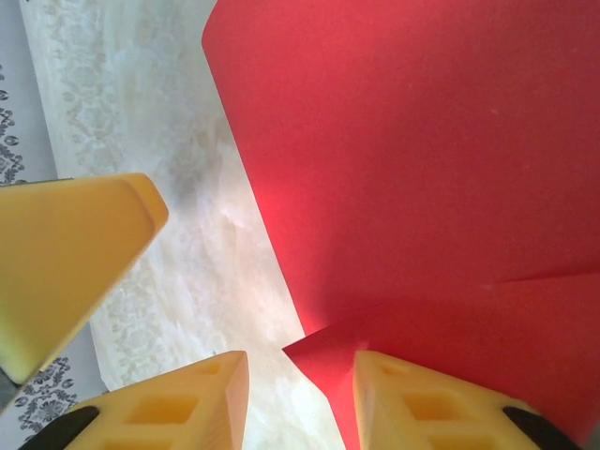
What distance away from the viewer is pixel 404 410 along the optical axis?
2.46 inches

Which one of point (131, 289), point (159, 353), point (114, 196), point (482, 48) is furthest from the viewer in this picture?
point (131, 289)

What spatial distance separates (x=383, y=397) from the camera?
66 millimetres

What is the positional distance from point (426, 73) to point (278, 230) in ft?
0.205

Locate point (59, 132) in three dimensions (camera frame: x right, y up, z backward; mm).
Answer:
(-264, 106, -400)

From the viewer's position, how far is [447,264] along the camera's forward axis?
0.072 m

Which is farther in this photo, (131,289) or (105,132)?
(131,289)

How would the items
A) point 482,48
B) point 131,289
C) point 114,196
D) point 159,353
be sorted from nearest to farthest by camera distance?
point 482,48, point 114,196, point 159,353, point 131,289

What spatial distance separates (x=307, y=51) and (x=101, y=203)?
6.0cm

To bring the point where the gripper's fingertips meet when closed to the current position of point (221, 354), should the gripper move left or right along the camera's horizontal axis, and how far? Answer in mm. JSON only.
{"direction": "left", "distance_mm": 19}

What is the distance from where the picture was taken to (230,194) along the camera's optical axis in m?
0.136

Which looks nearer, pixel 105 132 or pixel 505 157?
pixel 505 157

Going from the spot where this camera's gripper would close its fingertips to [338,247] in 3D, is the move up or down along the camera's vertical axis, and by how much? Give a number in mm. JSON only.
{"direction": "up", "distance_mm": 31}

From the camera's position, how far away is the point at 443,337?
7.6cm

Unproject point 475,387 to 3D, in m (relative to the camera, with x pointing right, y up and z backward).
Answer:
(0.033, -0.030, -0.069)

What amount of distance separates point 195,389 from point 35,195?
47mm

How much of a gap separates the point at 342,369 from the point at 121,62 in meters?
0.200

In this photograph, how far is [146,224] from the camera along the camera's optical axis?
0.288 feet

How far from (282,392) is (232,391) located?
6.4 centimetres

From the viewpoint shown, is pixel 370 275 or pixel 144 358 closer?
pixel 370 275

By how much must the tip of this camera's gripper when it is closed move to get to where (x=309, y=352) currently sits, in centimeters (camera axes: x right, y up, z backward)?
(0.2, -0.1, -1.5)

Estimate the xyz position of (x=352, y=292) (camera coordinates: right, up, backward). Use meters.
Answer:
(0.013, -0.016, -0.094)

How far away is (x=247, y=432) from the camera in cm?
16.3

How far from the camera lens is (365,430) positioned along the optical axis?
80 mm

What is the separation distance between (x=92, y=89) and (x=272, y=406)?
248 millimetres

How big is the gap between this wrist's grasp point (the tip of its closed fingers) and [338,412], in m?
0.023

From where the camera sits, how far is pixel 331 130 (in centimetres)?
9.0
